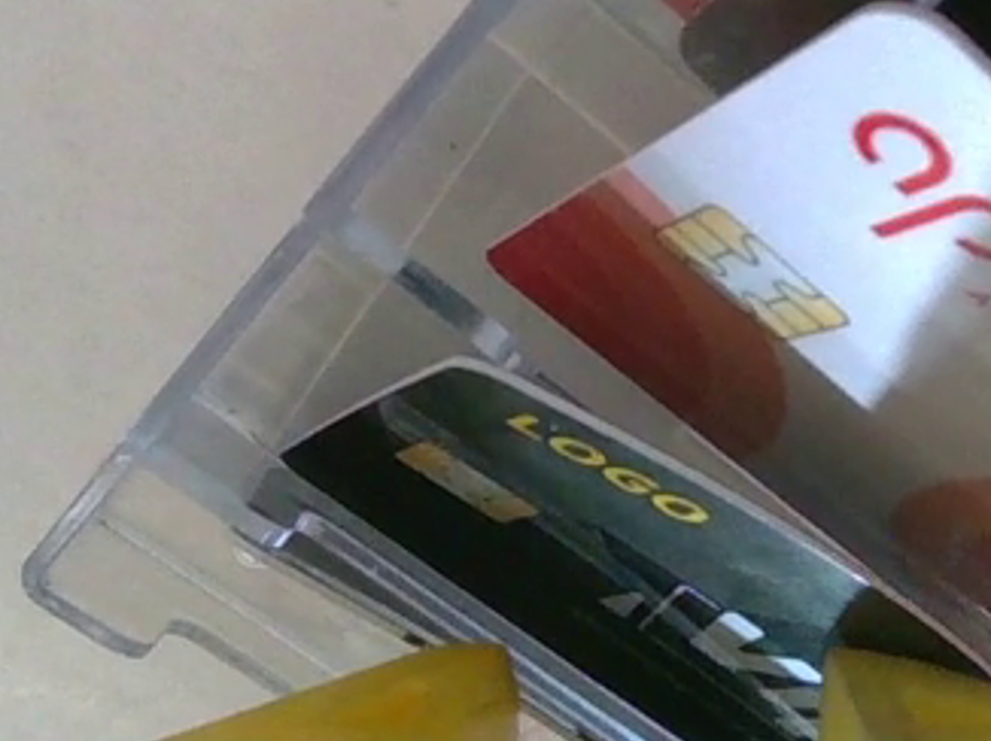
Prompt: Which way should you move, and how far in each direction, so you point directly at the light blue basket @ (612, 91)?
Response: not visible

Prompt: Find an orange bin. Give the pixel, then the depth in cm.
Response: no orange bin visible

Prompt: Can the camera see the credit cards right now?
Response: yes

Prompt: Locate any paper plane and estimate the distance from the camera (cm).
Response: not visible

